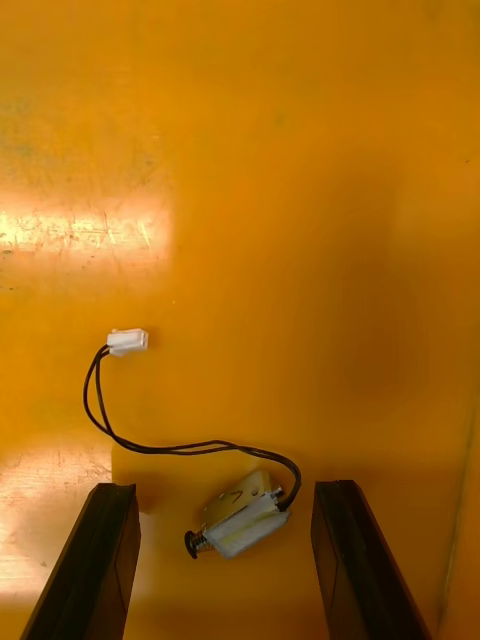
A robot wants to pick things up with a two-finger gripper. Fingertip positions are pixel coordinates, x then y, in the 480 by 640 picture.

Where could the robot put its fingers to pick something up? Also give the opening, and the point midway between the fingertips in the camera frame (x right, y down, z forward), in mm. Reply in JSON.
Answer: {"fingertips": [[206, 460], [280, 547]], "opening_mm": 34, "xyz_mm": [4, 53, 105]}

